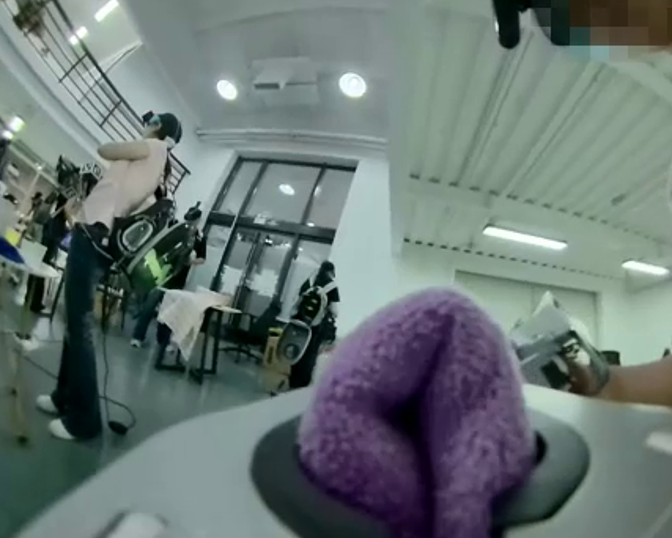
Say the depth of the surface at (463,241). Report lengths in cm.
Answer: 377.7 centimeters
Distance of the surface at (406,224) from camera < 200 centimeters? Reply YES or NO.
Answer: NO
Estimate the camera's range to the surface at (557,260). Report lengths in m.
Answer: 3.281 meters
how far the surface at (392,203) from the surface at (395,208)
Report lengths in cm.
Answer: 11.2 centimeters
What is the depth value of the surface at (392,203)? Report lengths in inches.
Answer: 110.0 inches
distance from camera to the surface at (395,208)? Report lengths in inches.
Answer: 113.4 inches
